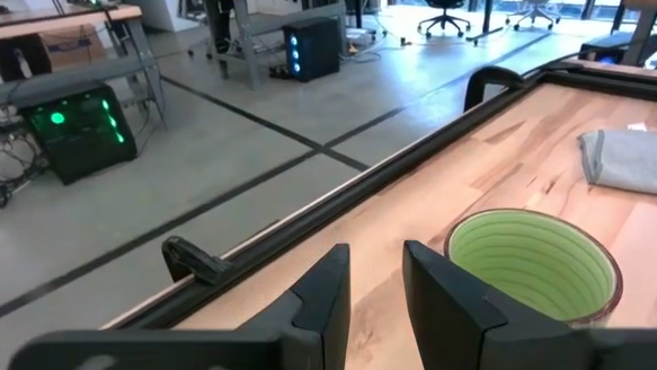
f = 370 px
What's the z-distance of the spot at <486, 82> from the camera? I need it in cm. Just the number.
66.4
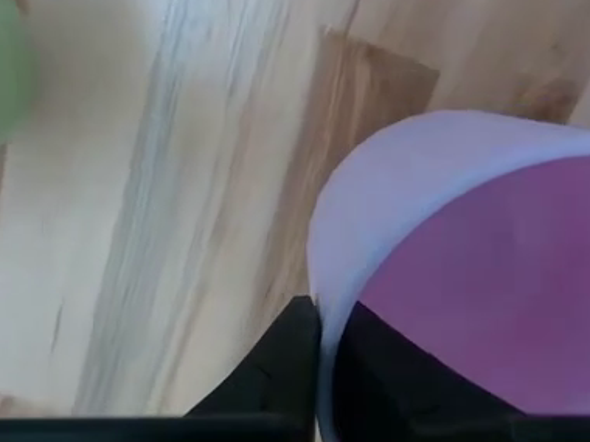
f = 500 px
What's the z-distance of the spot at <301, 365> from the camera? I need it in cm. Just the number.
7.3
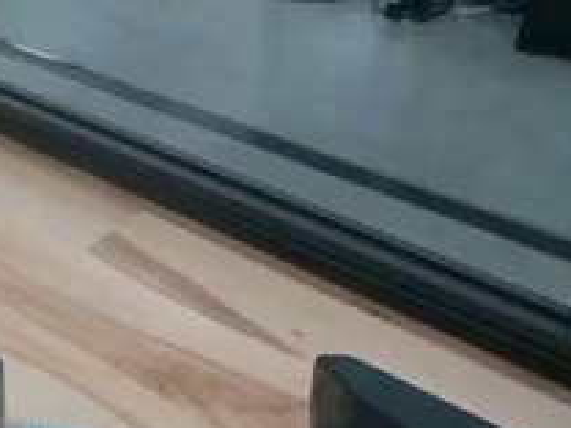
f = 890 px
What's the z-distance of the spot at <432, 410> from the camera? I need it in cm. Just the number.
9.3
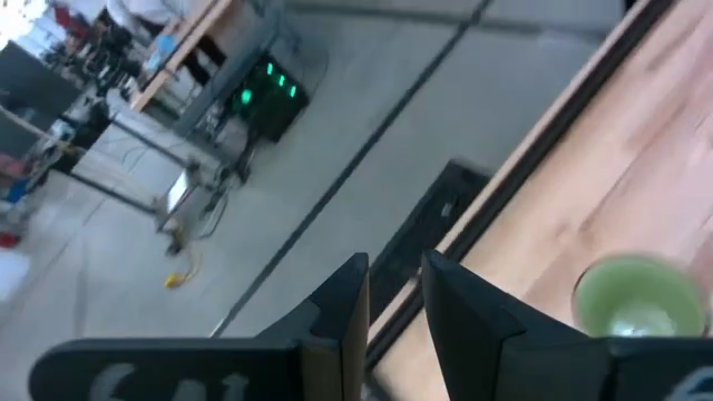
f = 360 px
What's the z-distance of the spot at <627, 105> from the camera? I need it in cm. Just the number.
48.1
